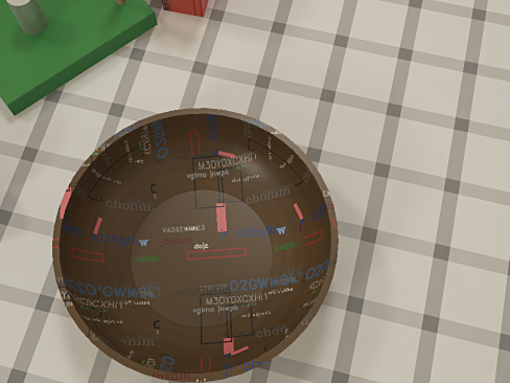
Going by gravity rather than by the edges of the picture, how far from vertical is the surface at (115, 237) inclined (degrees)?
59
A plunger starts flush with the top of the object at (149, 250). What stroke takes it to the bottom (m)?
0.044
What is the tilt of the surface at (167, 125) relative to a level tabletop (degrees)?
84
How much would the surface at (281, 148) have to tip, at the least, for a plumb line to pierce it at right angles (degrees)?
83
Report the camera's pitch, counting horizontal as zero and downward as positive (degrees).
68
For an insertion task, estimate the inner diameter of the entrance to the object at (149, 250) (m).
0.154
